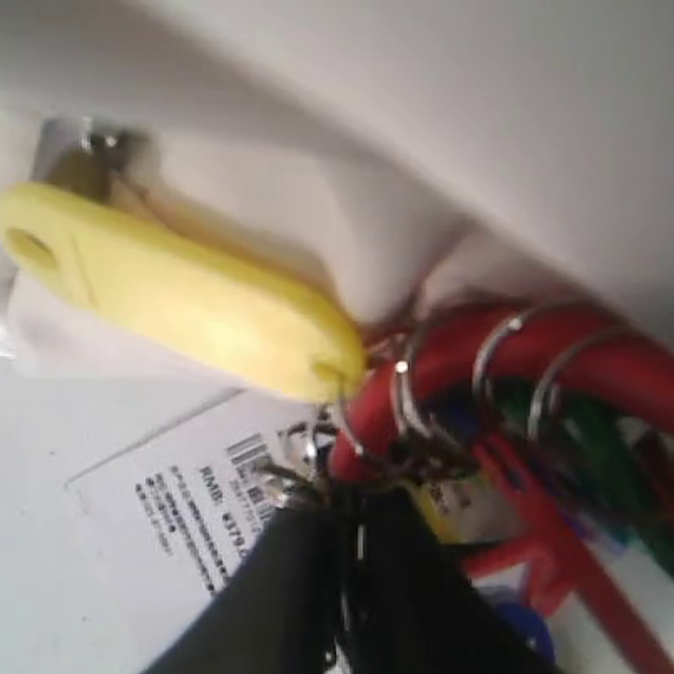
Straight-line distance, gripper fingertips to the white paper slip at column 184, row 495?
It measures 6.0 cm.
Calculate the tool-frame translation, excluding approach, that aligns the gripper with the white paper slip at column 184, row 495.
You'd move 3.2 cm to the left and 2.1 cm down.
